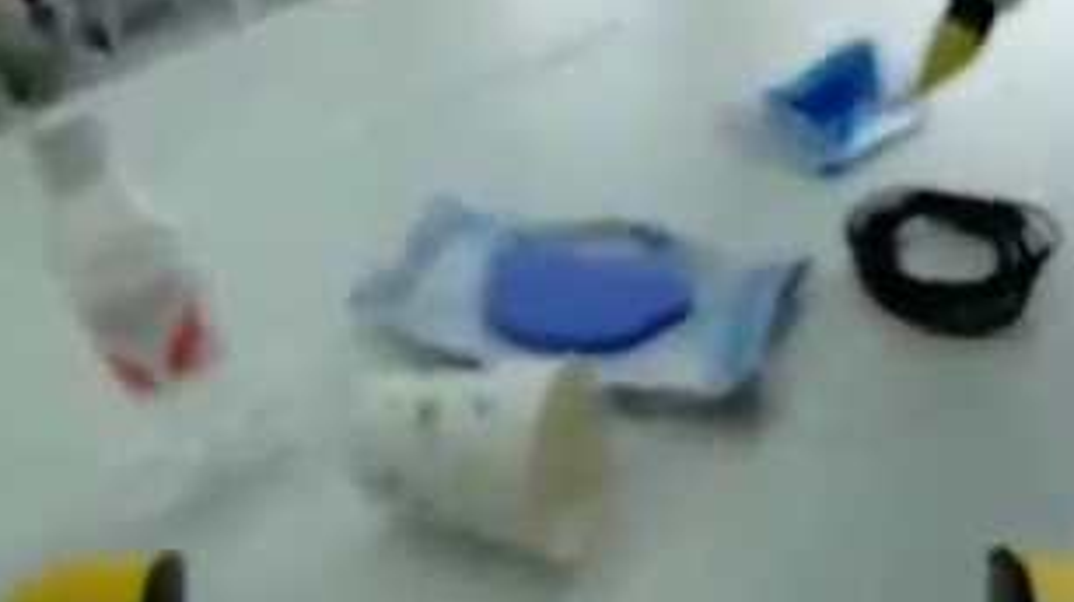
Taking its longest dimension, the white paper cup measures about 0.095 metres.
The white paper cup has a width of 0.057 metres.
